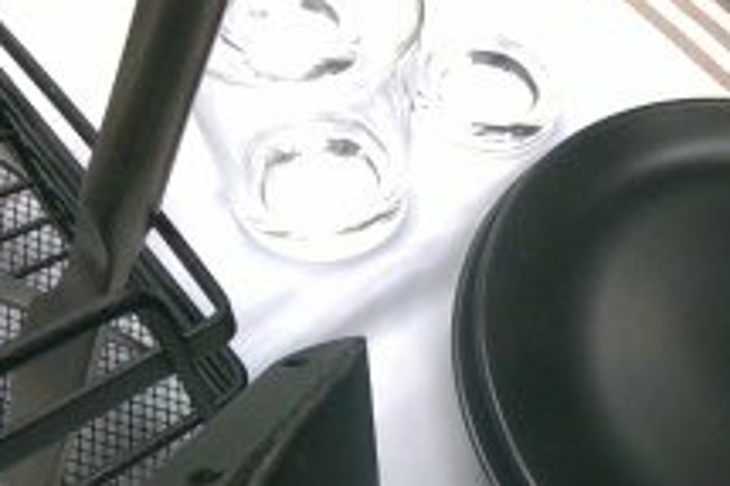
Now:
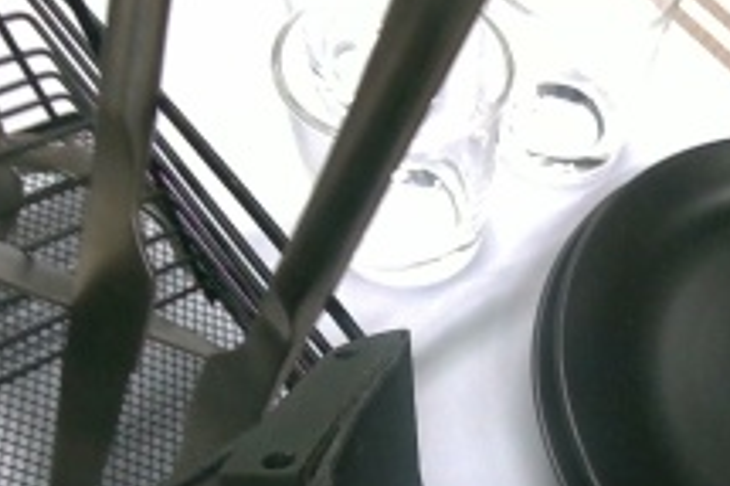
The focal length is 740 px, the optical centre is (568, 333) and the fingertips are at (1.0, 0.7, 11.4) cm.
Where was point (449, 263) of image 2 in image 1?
[368, 235]
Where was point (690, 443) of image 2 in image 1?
[627, 418]
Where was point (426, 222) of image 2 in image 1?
[345, 194]
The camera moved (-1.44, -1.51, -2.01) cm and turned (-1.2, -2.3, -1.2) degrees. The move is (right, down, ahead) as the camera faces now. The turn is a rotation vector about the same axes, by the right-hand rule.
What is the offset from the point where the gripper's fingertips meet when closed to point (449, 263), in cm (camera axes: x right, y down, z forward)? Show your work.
Match in image 1: (368, 235)
Lens distortion: small
Corrected for the turn = (368, 235) rotated by (1.2, 2.3, 1.2) degrees = (401, 216)
Disparity in x = 401 - 449 = -48 px
Pixels from centre = 401 - 568 = -167 px
Depth = (focal length * move right - pixels from centre * move ahead) / disparity = (740 * (-1.44) - (-167) * (-2.01)) / (-48) = (-1065.6 - 335.67) / (-48) = -1401.27 / (-48) = 29.2 cm
Right of the camera = (x - centre x) * depth / focal length = (449 - 568) * 29.2 / 740 = -4.7 cm
Down from the camera = (y - centre y) * depth / focal length = (263 - 333) * 29.2 / 740 = -2.8 cm
From the fingertips = (right, down, depth) - fingertips = (-4.7, -2.8, 29.2) - (1.0, 0.7, 11.4) = (-5.7, -3.5, 17.8) cm
Would closing now pinch that exact spot? no
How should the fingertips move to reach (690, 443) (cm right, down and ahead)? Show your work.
Match in image 1: (627, 418)
Lens distortion: small
Corrected for the turn = (627, 418) rotated by (1.2, 2.3, 1.2) degrees = (655, 404)
Disparity in y = 404 - 443 = -39 px
Pixels from centre = 404 - 333 = 71 px
Depth = (focal length * move down - pixels from centre * move ahead) / disparity = (740 * (-1.51) - 71 * (-2.01)) / (-39) = (-1117.4 - (-142.71)) / (-39) = -974.69 / (-39) = 25.0 cm
Right of the camera = (x - centre x) * depth / focal length = (690 - 568) * 25.0 / 740 = 4.1 cm
Down from the camera = (y - centre y) * depth / focal length = (443 - 333) * 25.0 / 740 = 3.7 cm
From the fingertips = (right, down, depth) - fingertips = (4.1, 3.7, 25.0) - (1.0, 0.7, 11.4) = (3.1, 3.0, 13.6) cm
Would closing now pinch that exact spot? no
